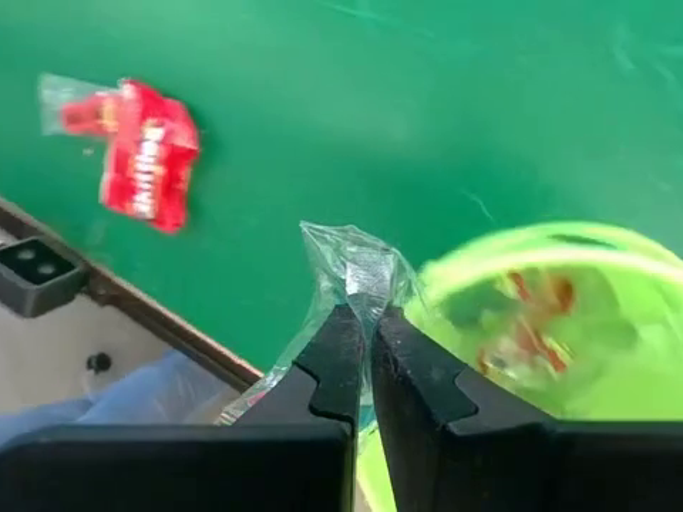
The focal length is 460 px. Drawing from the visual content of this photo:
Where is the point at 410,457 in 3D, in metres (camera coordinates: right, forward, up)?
(0.011, 0.073, -0.032)

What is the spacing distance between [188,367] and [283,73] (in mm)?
209

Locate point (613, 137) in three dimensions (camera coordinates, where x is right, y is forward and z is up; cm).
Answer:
(13.6, 23.2, 5.9)

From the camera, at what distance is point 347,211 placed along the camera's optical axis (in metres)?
0.273

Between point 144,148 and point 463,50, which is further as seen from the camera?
point 144,148

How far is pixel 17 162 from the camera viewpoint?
12.54 inches

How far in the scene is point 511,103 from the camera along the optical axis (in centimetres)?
23.9

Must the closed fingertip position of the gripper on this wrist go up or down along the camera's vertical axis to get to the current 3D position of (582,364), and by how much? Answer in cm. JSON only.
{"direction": "down", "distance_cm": 4.1}

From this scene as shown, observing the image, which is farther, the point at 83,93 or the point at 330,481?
the point at 83,93

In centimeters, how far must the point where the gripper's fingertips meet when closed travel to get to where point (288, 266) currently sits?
18.6

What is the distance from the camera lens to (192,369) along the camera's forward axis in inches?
12.85

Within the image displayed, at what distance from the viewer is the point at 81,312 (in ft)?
4.391

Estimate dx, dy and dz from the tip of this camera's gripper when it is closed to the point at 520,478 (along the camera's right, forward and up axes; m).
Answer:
(0.008, -0.069, -0.002)

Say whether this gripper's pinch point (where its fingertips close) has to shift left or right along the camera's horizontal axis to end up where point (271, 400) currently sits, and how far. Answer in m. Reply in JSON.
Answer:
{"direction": "left", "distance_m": 0.018}

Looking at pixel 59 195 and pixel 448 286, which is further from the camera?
pixel 59 195

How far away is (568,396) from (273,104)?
0.234 meters

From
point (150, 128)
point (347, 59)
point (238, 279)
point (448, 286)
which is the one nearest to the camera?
point (448, 286)

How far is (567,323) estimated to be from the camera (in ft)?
0.785

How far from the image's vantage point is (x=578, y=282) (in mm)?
228

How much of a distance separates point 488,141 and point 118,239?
0.247 metres

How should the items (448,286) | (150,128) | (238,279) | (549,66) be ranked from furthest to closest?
(238,279)
(150,128)
(549,66)
(448,286)

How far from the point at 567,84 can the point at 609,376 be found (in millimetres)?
153

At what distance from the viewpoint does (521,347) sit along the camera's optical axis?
24.8cm

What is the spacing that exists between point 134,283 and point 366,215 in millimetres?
173

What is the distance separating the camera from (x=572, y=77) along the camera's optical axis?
23.0 cm

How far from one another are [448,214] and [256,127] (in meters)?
0.123

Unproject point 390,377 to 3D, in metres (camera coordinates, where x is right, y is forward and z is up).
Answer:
(0.009, 0.082, -0.021)
